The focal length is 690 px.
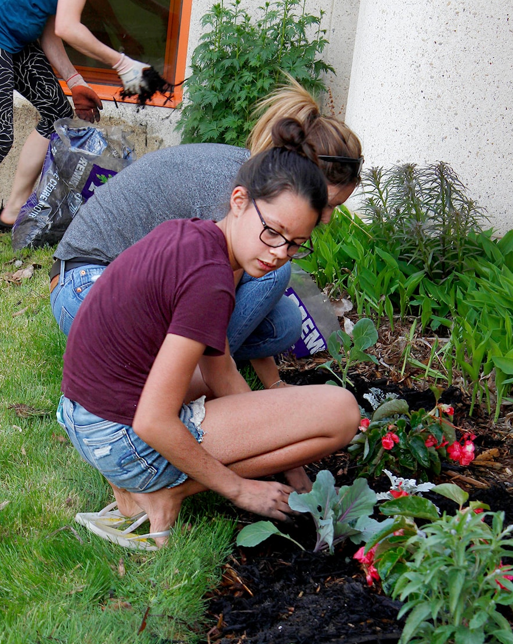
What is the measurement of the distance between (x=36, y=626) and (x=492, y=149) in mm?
3374

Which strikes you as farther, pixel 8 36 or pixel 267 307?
pixel 8 36

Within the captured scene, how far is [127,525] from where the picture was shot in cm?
205

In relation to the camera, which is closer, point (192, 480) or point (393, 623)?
point (393, 623)

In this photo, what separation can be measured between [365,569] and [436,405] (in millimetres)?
714

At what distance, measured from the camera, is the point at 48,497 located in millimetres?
2134

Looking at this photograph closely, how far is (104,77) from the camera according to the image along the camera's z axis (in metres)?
5.70

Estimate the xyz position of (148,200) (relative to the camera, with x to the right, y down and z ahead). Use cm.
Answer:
(-38, -43, 244)

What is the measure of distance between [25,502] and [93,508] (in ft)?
0.68

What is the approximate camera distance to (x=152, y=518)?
1.98 m

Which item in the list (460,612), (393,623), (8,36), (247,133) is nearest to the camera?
(460,612)

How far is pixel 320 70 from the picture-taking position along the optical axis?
17.4ft

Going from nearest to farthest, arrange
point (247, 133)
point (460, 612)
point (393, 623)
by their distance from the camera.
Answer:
point (460, 612) < point (393, 623) < point (247, 133)

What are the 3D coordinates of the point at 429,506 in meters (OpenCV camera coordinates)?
(0.37, 0.40, 1.49)

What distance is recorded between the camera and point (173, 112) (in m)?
5.49

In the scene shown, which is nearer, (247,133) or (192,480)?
(192,480)

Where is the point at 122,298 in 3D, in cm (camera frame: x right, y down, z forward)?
(-35, -6, 181)

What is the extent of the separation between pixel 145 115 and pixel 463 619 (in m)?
4.87

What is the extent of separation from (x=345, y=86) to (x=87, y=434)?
170 inches

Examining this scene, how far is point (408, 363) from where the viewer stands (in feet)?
10.0

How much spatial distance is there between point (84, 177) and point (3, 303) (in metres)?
0.90

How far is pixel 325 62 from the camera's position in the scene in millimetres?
5369

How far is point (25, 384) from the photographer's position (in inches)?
111
